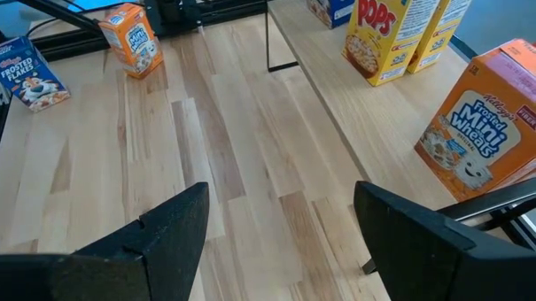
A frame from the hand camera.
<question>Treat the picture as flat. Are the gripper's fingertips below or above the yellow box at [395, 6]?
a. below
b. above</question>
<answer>a</answer>
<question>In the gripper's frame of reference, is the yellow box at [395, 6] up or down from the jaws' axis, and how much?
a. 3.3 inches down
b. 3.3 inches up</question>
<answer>b</answer>
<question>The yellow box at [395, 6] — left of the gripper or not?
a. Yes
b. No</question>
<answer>b</answer>
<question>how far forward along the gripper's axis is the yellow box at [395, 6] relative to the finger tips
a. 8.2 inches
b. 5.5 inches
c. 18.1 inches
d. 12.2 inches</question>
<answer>a</answer>
